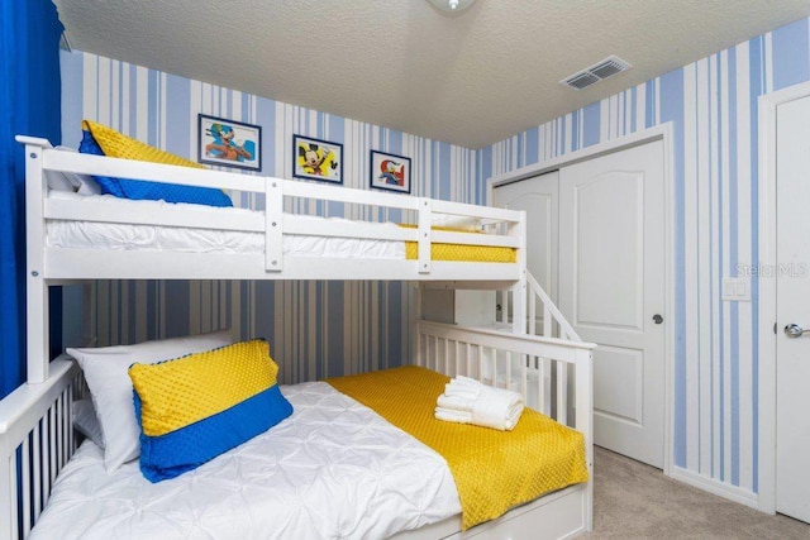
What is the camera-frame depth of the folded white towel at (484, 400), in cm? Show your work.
Edges: (437, 397), (523, 411)
True size across the line of sight ≈ 36.0 cm
Size in pixels = √((523 - 437)² + (411 - 397)²) = 87 px
Focal length ≈ 400 px
Distance from the camera = focal length · true size / size in pixels = 400 · 36.0 / 87 = 165.5 cm
